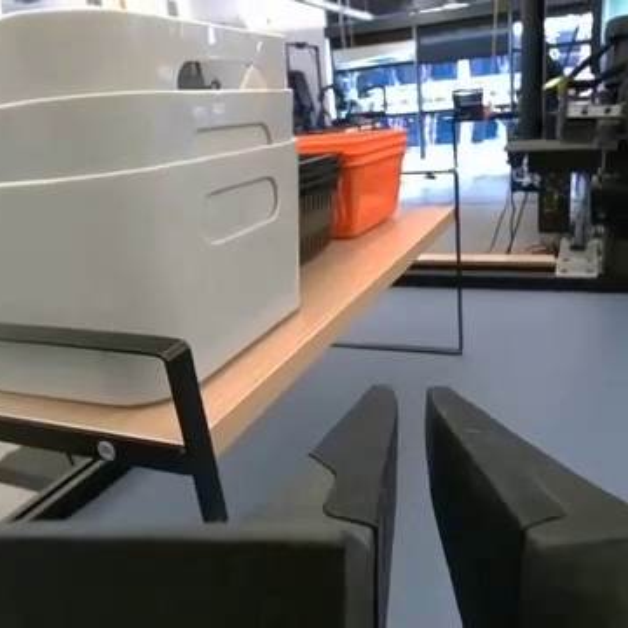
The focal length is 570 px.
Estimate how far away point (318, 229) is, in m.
0.40
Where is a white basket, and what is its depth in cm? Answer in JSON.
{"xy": [68, 136], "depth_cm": 16.3}
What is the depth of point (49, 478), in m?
0.45
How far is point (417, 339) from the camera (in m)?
0.62
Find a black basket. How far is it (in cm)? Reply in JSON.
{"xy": [318, 164], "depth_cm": 37.0}
